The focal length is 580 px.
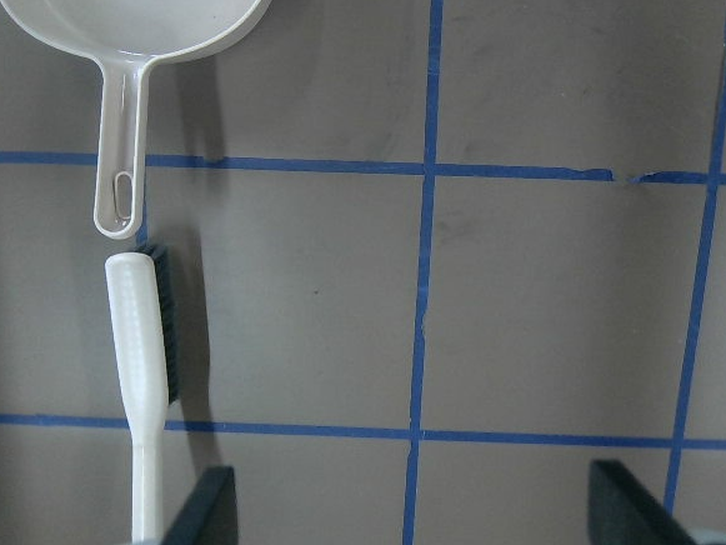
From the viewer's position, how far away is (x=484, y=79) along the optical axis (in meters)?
0.46

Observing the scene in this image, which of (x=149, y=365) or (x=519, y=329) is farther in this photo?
(x=519, y=329)

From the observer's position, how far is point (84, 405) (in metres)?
0.53

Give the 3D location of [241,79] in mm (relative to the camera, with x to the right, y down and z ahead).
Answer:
(-99, -158, 470)

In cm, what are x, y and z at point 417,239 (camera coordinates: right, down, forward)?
(4.7, -2.8, 49.2)

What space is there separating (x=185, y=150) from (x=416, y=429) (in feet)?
1.04

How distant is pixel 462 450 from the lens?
0.53 m

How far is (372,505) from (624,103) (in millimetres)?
415

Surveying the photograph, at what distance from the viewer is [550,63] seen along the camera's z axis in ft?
1.51

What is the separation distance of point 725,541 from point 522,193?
1.257ft

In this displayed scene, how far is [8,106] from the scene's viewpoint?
0.48 m

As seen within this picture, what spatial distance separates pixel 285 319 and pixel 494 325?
7.20 inches

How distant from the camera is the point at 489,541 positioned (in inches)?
21.36

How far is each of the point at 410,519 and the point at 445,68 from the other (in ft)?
1.32

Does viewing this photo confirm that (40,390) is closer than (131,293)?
No

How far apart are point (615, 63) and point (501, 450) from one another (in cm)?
34.6

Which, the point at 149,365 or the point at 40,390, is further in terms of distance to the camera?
the point at 40,390

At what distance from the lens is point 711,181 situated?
1.556 ft

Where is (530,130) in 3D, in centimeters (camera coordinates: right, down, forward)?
(13.8, -11.7, 47.1)

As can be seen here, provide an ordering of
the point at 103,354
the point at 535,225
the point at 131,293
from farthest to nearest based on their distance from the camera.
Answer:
the point at 103,354, the point at 535,225, the point at 131,293

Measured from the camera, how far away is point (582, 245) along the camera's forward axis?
488 millimetres

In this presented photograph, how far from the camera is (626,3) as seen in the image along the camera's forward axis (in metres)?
0.45

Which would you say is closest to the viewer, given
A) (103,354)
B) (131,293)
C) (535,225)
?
(131,293)
